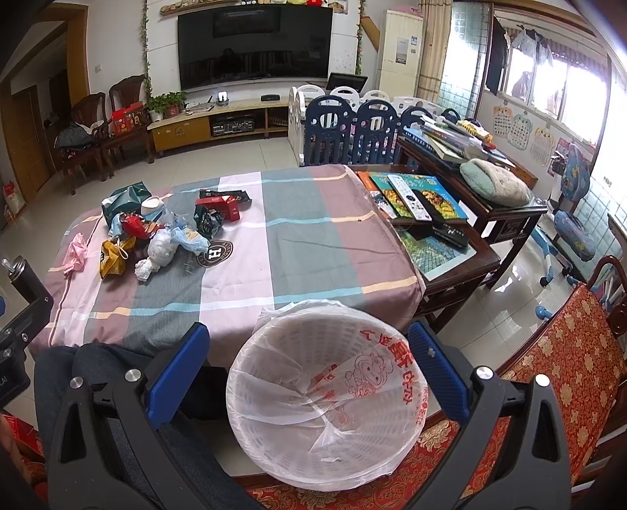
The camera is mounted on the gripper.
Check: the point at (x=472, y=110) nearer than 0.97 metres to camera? No
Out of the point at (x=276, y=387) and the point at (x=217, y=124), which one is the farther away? The point at (x=217, y=124)
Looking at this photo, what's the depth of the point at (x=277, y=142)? 2.24 metres
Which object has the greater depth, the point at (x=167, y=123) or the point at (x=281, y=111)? The point at (x=281, y=111)
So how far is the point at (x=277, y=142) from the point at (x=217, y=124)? 0.65 metres
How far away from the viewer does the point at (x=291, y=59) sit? 2.01 metres
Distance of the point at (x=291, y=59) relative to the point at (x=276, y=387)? 2.89 metres
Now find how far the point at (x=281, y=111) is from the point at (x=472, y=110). 2.12 metres
